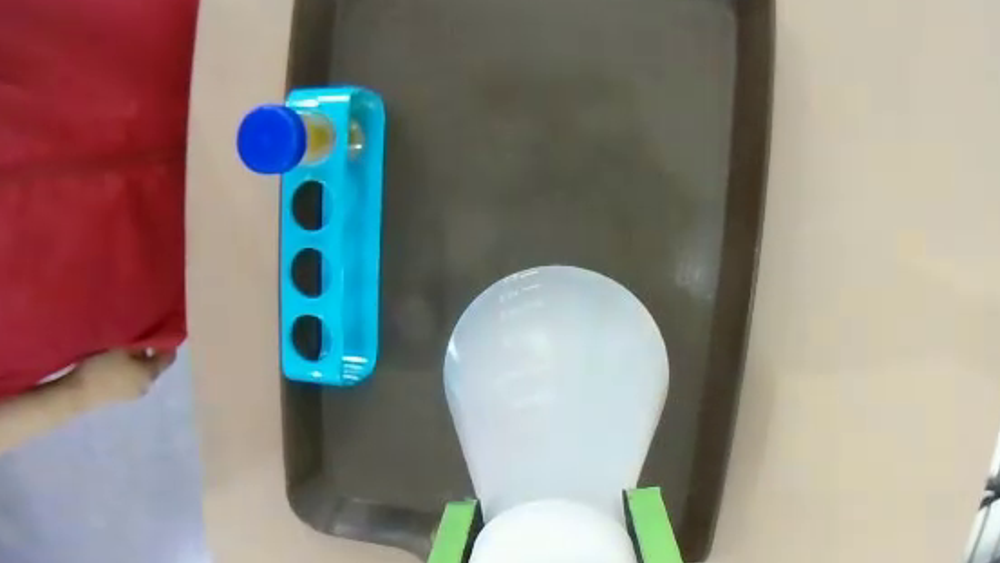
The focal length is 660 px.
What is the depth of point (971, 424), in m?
0.373
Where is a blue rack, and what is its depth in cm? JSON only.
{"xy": [333, 238], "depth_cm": 35.4}
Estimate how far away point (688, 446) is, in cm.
40.6
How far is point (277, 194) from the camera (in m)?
0.414
